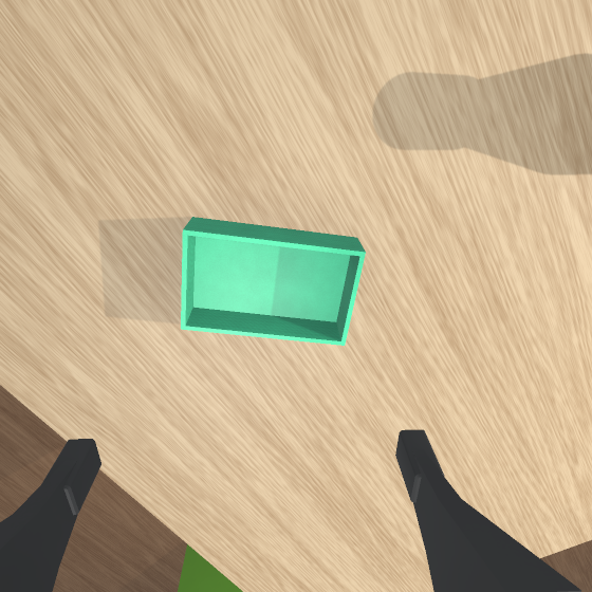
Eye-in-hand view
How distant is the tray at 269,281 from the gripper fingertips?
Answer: approx. 177 mm
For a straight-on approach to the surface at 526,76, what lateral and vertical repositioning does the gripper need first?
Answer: right: 151 mm / up: 91 mm
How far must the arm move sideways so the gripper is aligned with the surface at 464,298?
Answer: right: 141 mm
